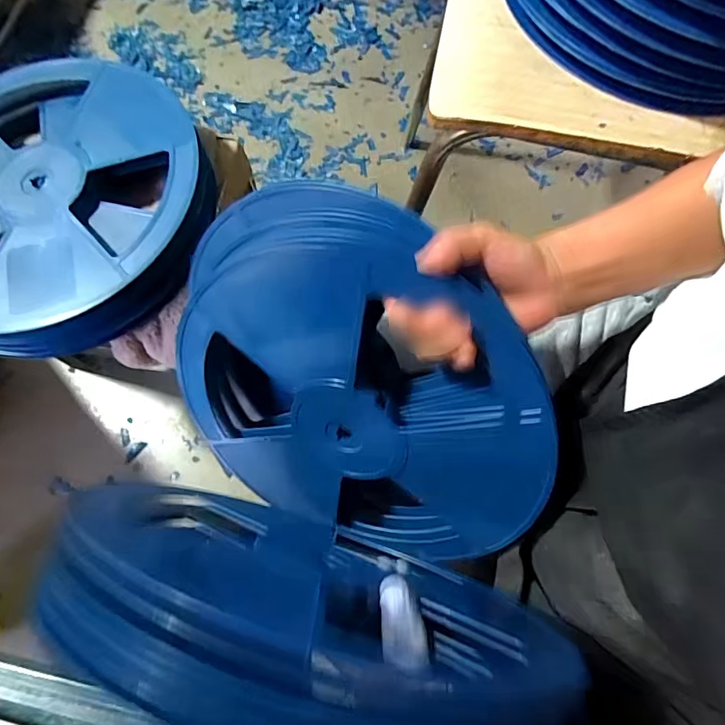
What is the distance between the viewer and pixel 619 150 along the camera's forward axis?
0.424 meters

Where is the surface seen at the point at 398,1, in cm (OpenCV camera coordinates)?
(7.5, -75.0, 103.3)

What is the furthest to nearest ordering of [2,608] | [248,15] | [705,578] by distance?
[248,15]
[2,608]
[705,578]

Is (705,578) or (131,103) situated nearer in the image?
(705,578)

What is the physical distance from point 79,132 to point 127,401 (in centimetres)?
39.2

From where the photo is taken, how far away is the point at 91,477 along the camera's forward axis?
2.398ft

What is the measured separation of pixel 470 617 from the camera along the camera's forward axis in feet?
0.975

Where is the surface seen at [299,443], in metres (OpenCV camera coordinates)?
(-0.055, 0.072, 0.439)

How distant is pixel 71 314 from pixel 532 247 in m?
0.394

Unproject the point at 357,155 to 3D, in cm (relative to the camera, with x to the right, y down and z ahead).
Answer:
(-0.9, -38.1, 91.7)

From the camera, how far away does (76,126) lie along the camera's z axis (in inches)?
20.52

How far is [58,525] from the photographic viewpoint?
699 mm

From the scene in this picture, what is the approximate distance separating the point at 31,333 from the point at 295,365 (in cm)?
25.2

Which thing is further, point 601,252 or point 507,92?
point 507,92

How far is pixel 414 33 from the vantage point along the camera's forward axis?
101.8 centimetres

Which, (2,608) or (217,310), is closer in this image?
(217,310)

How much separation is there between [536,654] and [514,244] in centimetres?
24.7

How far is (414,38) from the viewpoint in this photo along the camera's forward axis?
1014 millimetres

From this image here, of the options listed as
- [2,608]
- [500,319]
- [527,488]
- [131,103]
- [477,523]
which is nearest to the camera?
[500,319]

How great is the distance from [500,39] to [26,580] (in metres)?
0.855

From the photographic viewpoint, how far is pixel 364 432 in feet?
1.337

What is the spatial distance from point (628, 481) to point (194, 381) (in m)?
0.343

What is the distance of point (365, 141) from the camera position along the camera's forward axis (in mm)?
925
